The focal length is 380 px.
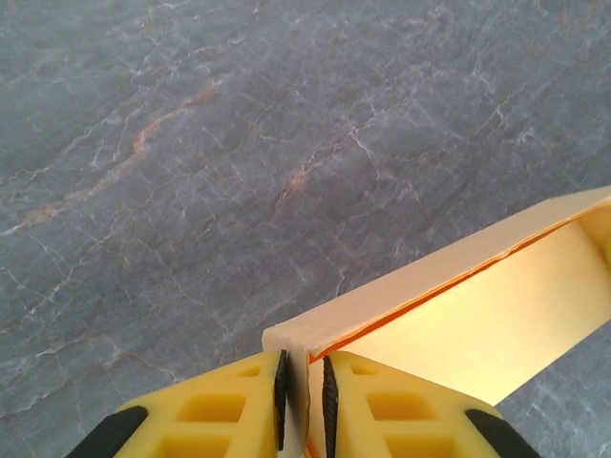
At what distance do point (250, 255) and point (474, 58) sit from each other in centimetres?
28.6

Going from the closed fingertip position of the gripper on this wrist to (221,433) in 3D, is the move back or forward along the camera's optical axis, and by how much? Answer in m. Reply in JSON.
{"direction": "back", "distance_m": 0.036}

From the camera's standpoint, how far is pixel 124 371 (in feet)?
0.67

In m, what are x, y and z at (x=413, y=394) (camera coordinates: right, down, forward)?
(0.021, 0.031, 0.069)

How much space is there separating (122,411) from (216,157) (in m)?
0.22

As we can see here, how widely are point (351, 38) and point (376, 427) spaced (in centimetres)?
34.6

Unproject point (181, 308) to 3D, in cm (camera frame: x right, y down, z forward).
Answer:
(-7.0, 4.7, 22.2)

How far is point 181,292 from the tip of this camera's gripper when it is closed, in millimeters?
151

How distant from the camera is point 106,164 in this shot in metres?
0.25

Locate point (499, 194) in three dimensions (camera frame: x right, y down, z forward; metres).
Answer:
(0.155, -0.028, 0.291)

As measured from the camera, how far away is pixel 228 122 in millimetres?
280

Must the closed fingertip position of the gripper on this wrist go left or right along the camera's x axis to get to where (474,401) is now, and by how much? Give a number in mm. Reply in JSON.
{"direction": "right", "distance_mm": 29}

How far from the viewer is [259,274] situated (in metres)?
0.24

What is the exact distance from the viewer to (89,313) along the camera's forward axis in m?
0.21

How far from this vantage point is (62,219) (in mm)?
232

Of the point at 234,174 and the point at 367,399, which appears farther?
the point at 234,174

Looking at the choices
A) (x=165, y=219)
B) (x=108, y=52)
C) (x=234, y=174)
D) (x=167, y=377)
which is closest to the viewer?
(x=167, y=377)

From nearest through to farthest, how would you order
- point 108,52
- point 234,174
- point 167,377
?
point 167,377, point 234,174, point 108,52

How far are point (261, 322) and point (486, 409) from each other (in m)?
0.17

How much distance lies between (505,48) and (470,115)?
4.20 inches

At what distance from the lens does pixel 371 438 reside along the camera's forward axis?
55 mm

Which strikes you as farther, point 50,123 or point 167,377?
point 50,123

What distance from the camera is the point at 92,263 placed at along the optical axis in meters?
0.23

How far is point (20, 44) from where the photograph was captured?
281 mm

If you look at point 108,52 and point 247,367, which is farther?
point 108,52

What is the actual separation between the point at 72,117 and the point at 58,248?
99mm

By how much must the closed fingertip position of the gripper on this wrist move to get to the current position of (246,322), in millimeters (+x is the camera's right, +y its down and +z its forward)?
(-33, 20, 131)
